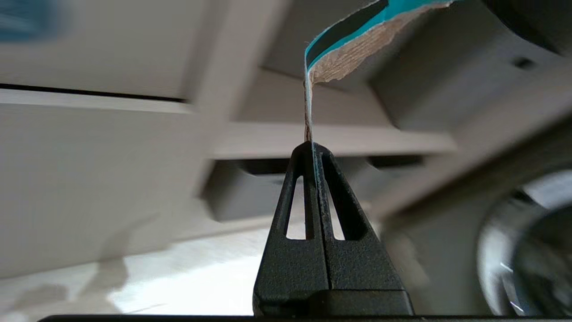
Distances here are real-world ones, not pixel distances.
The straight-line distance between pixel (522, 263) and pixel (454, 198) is 21.5 centimeters.
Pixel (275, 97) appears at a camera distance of 60.5 centimeters.
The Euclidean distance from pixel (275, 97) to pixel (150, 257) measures 50.8 centimeters.
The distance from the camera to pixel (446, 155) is 83.6 centimeters.
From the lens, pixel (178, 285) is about 73.6 centimeters away.
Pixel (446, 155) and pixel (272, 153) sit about 58.4 centimeters from each other.
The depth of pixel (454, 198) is 83.6 centimeters.
